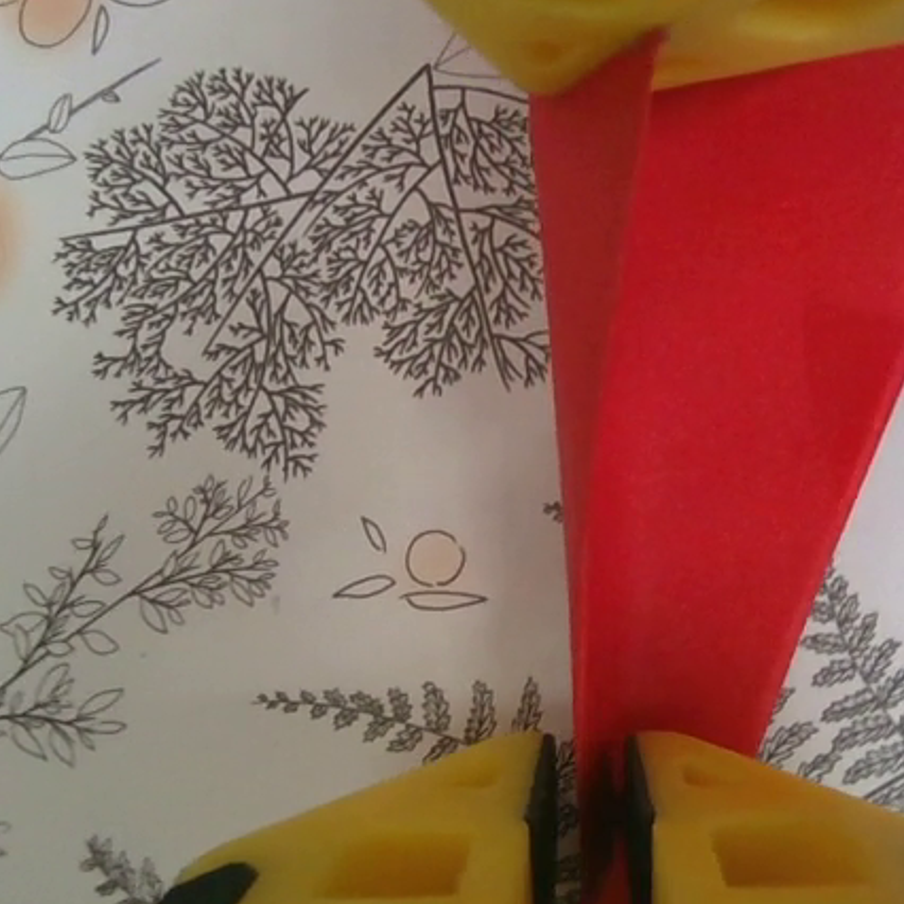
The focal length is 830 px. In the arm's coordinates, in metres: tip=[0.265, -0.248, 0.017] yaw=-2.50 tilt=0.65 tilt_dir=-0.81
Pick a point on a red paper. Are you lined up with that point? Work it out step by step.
Red paper: pixel (745, 230)
Going straight down, the gripper lands at: (591, 768)
Error right in the picture ≈ 0.020 m
Error up in the picture ≈ 0.060 m
Picture right, in the arm's axes = (cos(yaw), sin(yaw)) = (cos(-2.50), sin(-2.50)) = (-0.801, -0.598)
Picture up, in the arm's axes = (-sin(yaw), cos(yaw)) = (0.598, -0.801)
Move = error right × picture right + error up × picture up = 0.020 × (-0.801, -0.598) + 0.060 × (0.598, -0.801) = (0.020, -0.060) m
Target = tip + move = (0.265, -0.248) + (0.020, -0.060) = (0.285, -0.308) m
Length of the move = √(0.020² + (-0.060)²) = 0.063 m
Lined up (within 0.02 m)? 0.063 ≥ 0.02, so no
